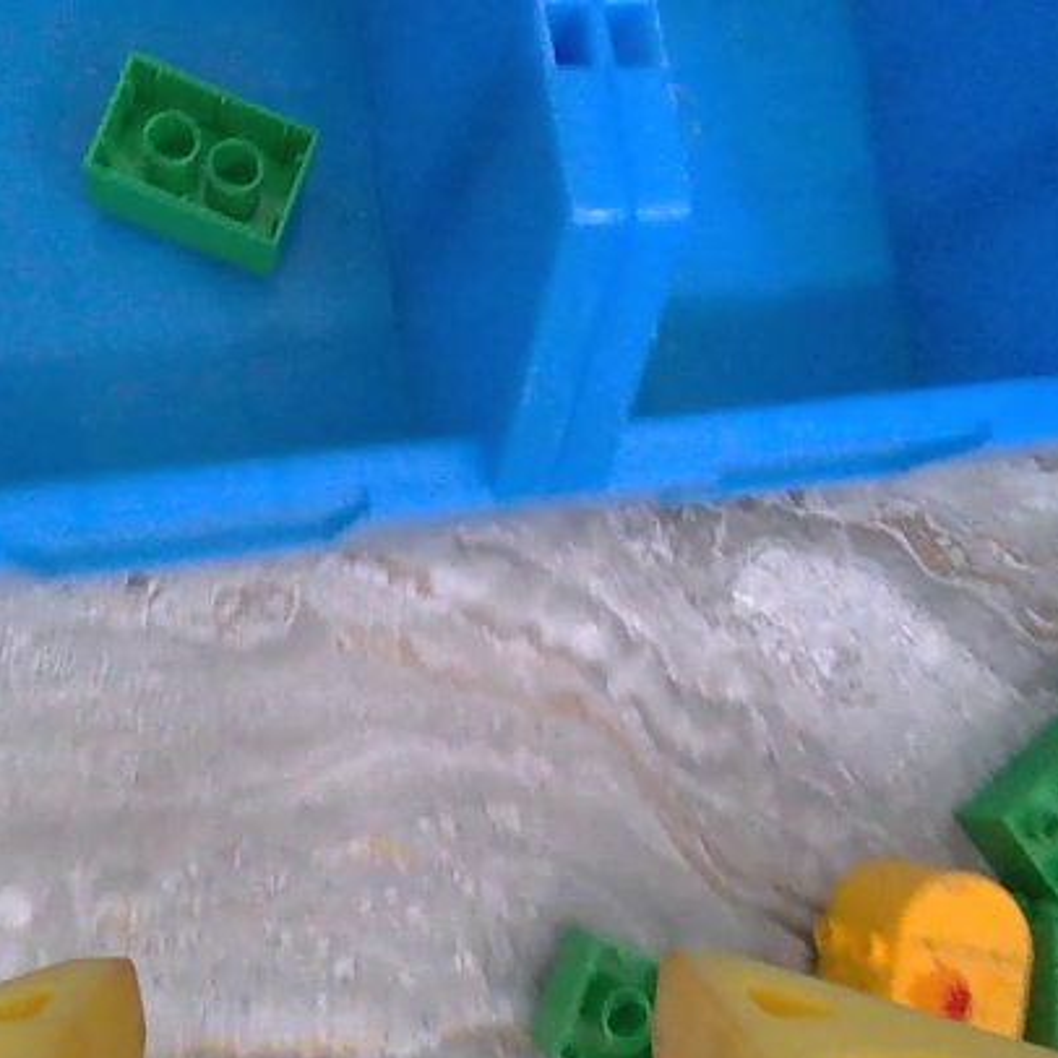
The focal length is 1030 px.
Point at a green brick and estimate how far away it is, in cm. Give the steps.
Position in the image: (191, 162)
Edges: (103, 123), (292, 205)
Size in the image = sqrt((292 - 103)**2 + (205 - 123)**2) = 206 px
Real size ~ 4.9 cm
Distance = focal length * real size / size in the image = 1030 * 4.9 / 206 = 24.5 cm
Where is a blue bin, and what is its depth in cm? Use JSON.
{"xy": [676, 248], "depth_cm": 17.2}
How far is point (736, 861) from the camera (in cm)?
28.1
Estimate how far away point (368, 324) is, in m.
0.27
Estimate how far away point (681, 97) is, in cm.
29.1
